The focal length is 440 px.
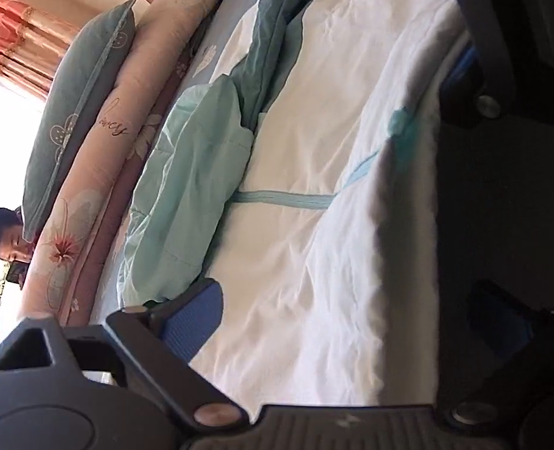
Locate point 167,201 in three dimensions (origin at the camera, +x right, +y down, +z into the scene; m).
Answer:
(-0.088, -0.017, 0.344)

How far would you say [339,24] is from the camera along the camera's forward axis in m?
0.308

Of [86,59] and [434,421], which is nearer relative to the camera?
[434,421]

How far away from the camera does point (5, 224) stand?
1.356m

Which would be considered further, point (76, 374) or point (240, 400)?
point (240, 400)

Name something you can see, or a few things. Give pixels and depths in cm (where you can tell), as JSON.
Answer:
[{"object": "teal zip", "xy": [282, 200], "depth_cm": 27.5}, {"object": "white jacket", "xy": [329, 256]}]

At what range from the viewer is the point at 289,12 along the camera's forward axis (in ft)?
1.270

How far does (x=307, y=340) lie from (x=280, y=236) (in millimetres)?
73

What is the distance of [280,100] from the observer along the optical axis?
34.9 cm

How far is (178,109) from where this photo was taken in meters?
0.478

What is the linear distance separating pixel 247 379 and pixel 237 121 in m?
0.210

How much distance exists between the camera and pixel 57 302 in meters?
1.003

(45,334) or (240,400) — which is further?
(240,400)

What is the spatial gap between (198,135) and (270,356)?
198 millimetres

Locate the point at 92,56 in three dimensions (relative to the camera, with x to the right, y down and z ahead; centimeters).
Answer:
(-52.1, -44.0, 106.7)

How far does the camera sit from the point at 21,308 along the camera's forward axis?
99.0 cm

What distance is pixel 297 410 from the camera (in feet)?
0.214

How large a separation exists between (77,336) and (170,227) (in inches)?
10.09
